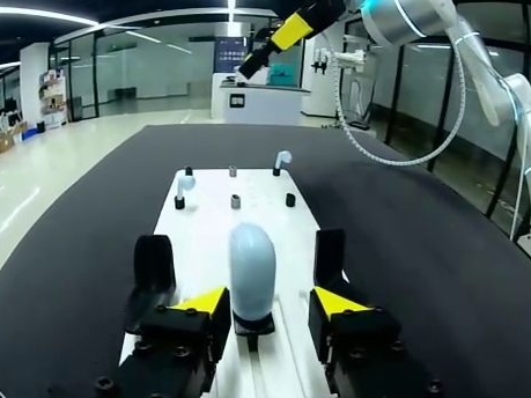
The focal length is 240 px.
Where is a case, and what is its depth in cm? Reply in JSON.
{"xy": [252, 265], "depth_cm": 10.3}
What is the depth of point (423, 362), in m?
0.110
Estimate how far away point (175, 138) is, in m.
0.502
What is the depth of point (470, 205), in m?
0.331
